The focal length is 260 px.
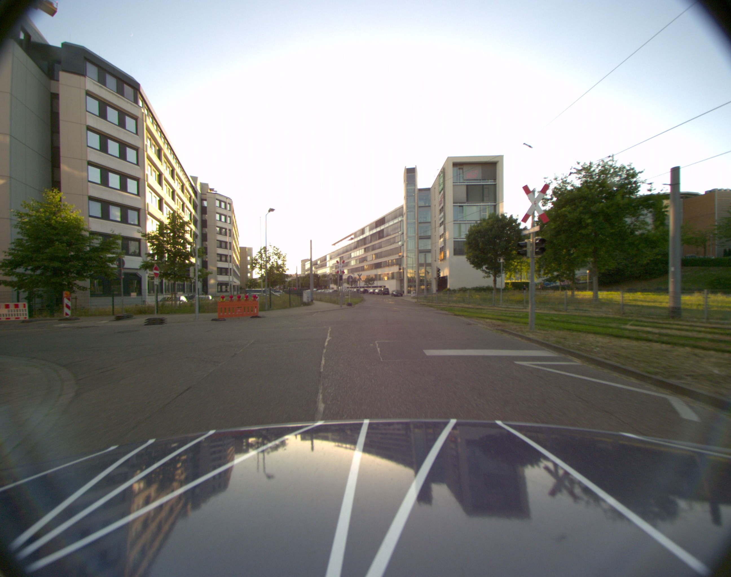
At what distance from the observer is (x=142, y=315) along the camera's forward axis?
16.7 metres

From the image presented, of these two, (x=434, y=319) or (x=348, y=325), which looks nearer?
(x=348, y=325)

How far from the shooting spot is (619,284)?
5155 cm

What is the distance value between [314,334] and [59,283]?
19.4 metres

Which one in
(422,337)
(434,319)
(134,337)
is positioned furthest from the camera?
(434,319)

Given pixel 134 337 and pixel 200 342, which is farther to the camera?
pixel 134 337

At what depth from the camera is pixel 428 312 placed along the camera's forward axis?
59.4 feet

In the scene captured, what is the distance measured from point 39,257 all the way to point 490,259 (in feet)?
129

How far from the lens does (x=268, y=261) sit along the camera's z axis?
22121 millimetres

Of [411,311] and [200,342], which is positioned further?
[411,311]

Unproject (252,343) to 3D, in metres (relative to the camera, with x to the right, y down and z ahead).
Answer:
(-3.61, 1.65, 8.11)

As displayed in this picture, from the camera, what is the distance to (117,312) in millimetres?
16849

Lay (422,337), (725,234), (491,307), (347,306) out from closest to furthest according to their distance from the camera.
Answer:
(422,337) < (491,307) < (347,306) < (725,234)

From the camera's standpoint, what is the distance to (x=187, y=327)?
12.2m

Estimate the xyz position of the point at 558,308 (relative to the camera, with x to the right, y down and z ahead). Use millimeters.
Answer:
(13750, 1255, 18393)

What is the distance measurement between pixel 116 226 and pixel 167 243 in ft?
40.6

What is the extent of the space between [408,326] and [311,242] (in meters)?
21.9

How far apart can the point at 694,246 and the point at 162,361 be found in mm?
89508

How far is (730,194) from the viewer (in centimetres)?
5909

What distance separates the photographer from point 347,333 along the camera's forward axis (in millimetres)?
9479

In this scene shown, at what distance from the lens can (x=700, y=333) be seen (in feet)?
27.0

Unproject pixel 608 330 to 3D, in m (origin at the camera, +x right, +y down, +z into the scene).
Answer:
(8.34, 1.33, 8.86)

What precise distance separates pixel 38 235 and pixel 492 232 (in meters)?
39.3
